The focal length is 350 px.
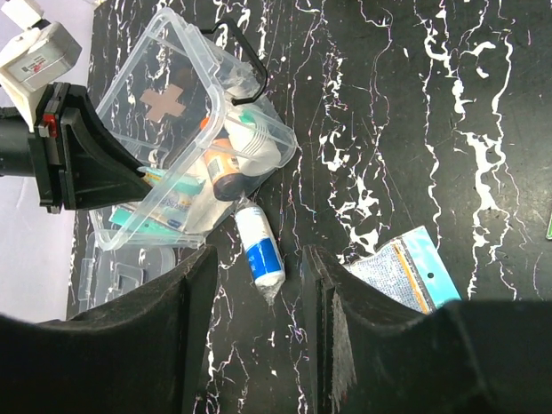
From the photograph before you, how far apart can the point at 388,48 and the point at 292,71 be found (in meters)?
0.108

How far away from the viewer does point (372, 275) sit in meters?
0.296

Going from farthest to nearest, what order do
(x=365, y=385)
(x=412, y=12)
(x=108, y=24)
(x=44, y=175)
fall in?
(x=108, y=24) → (x=412, y=12) → (x=44, y=175) → (x=365, y=385)

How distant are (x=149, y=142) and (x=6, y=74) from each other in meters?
0.231

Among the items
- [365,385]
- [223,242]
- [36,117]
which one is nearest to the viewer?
[365,385]

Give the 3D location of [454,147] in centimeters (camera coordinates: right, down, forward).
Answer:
(14.5, -4.9, 28.2)

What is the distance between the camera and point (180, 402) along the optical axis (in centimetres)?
9.3

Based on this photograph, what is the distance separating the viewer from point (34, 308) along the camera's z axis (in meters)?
0.657

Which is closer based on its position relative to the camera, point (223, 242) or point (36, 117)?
point (36, 117)

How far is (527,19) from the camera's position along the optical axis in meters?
0.260

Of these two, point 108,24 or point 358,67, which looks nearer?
point 358,67

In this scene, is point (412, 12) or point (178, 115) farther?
point (178, 115)

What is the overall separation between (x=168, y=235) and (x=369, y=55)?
0.931 feet

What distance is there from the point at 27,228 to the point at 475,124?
2.421 feet

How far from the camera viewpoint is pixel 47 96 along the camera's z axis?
0.925 ft

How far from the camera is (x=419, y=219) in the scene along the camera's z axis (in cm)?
29.2

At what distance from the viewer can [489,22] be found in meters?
0.276

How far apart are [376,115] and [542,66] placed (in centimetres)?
12.6

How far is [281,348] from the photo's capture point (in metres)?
0.362

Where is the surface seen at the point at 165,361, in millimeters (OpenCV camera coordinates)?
(-26, 36, 81)

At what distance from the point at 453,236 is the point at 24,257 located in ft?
2.357

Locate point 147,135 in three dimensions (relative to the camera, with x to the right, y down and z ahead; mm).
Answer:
(-170, -94, 462)

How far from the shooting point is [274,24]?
41.8 centimetres
